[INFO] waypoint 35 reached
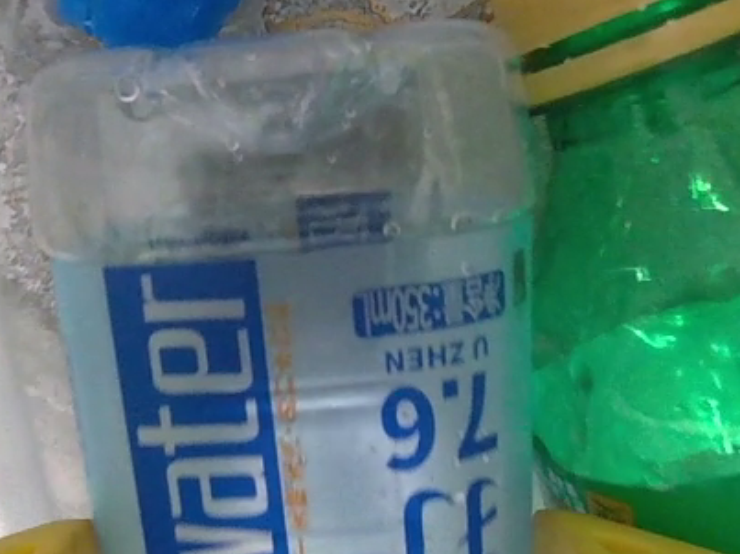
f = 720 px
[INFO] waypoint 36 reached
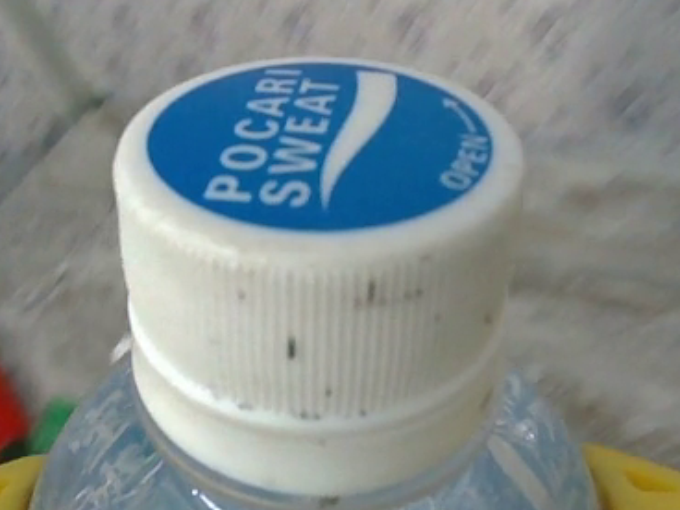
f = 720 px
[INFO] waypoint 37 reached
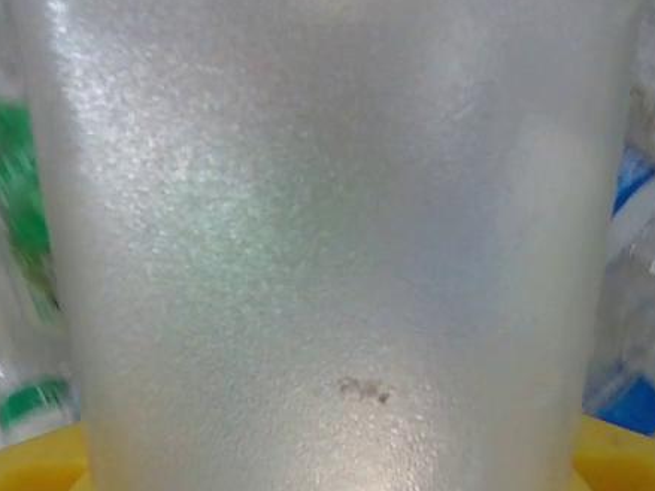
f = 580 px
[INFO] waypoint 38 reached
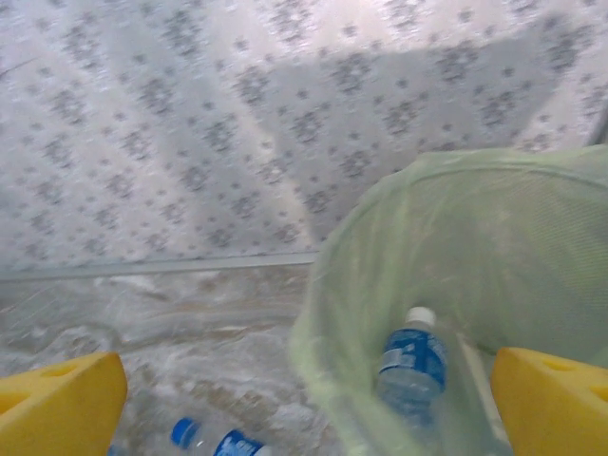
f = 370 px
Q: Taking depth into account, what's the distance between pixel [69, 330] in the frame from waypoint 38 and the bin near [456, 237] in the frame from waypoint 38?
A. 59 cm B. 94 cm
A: A.
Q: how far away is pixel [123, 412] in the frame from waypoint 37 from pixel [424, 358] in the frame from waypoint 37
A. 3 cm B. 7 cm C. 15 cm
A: A.
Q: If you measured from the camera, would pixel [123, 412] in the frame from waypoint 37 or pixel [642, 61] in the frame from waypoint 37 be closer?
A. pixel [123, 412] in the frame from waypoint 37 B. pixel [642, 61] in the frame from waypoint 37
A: A.
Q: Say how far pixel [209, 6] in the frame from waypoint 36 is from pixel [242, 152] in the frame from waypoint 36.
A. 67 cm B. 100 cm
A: A.
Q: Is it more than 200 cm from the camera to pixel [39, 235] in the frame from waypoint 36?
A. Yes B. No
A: B.
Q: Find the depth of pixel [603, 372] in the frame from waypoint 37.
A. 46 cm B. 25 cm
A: B.
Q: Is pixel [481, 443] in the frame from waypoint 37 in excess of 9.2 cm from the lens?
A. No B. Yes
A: A.
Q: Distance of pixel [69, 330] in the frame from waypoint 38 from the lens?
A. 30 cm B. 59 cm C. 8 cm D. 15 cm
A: B.
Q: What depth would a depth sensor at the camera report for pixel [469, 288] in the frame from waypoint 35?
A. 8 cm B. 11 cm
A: A.
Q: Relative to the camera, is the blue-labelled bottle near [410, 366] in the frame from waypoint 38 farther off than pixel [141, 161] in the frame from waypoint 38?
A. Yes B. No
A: B.
